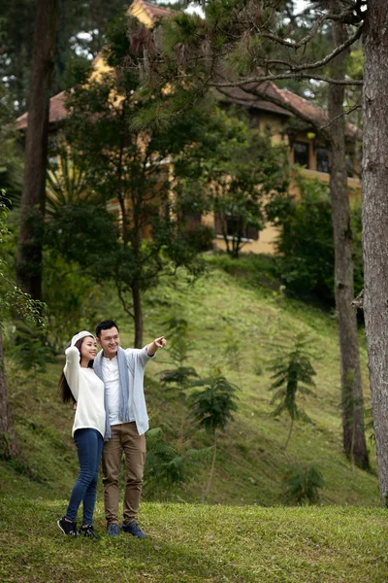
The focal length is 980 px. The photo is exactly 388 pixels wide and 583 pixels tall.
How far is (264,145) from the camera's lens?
78.6ft

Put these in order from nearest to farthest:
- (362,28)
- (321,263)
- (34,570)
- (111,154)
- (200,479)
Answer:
1. (34,570)
2. (362,28)
3. (200,479)
4. (111,154)
5. (321,263)

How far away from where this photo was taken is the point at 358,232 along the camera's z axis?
33.1 meters

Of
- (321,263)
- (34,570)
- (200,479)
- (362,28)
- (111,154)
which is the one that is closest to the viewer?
(34,570)

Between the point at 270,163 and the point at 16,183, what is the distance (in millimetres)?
8083

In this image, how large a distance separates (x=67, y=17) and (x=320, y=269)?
16.0m

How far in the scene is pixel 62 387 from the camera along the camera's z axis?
27.2 feet

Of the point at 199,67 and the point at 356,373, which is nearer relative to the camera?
the point at 199,67

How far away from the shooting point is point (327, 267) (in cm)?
3262

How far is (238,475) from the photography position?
54.5 feet

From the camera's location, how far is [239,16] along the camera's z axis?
11727 millimetres

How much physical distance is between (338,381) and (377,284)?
1467 centimetres

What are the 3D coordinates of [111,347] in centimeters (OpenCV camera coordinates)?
(-70, 47, 827)

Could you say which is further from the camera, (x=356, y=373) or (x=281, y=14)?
(x=356, y=373)

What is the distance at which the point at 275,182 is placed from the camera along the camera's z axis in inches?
1260

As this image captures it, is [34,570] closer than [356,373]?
Yes

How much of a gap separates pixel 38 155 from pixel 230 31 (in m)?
9.83

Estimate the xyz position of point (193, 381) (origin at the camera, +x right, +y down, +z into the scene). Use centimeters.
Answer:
(-1, 153, 1664)

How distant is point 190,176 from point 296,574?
12045 millimetres

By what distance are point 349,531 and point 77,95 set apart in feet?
37.4

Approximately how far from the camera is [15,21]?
39.5 meters

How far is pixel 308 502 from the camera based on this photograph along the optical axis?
1470 centimetres

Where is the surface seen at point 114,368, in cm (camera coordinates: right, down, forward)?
(-68, 66, 833)
